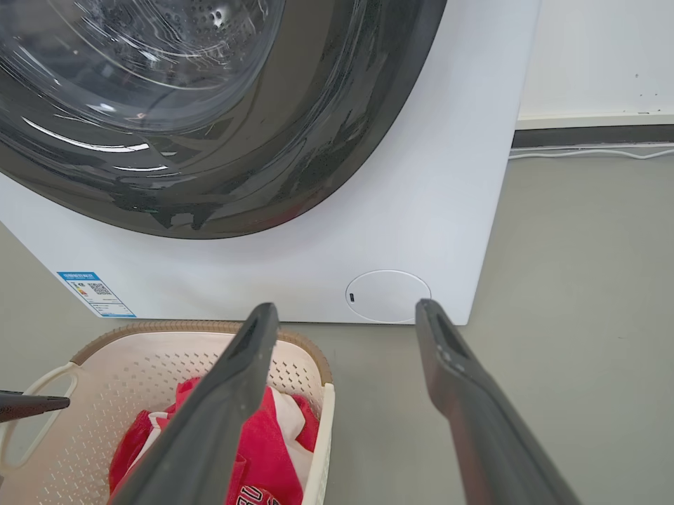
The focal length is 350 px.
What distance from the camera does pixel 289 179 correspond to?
0.325m

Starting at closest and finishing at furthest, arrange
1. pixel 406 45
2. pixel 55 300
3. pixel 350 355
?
1. pixel 406 45
2. pixel 350 355
3. pixel 55 300

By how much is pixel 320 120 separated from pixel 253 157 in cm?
7.2

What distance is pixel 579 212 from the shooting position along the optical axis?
754 mm

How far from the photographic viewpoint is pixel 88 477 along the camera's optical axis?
368 mm

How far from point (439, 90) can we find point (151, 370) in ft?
1.557

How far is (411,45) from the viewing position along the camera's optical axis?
0.246 m

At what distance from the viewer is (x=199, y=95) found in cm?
32.2

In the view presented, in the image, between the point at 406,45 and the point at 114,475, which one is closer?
the point at 406,45

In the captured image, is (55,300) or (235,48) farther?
(55,300)

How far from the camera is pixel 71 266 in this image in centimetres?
53.4

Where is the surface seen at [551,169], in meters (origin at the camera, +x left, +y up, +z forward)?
(-0.533, 0.206, 0.859)

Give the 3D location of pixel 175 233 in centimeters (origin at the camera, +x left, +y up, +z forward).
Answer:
(17.9, 2.0, 38.7)

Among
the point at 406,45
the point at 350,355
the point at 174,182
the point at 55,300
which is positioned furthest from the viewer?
the point at 55,300

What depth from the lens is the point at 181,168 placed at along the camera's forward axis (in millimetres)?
338

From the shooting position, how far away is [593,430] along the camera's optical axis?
41.2 cm

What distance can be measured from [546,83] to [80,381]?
1.060m

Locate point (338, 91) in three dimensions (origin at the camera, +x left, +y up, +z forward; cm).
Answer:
(-0.1, 12.2, 27.3)

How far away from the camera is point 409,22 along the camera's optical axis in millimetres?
237

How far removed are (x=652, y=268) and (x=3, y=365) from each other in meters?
1.213

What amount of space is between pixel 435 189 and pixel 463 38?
0.473 ft

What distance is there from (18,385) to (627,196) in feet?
4.195
